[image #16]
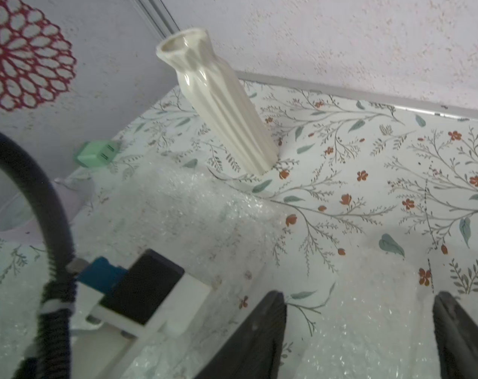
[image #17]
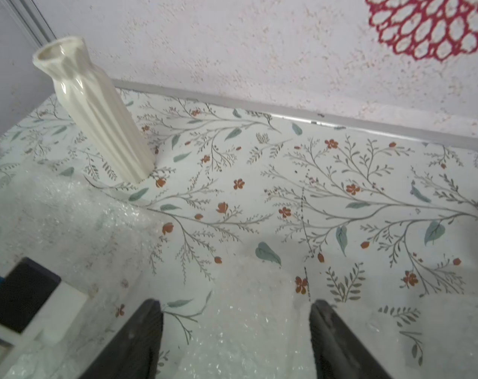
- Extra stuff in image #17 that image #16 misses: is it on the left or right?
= right
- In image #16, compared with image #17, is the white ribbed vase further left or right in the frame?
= right
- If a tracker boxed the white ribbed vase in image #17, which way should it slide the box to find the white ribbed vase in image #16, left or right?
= right
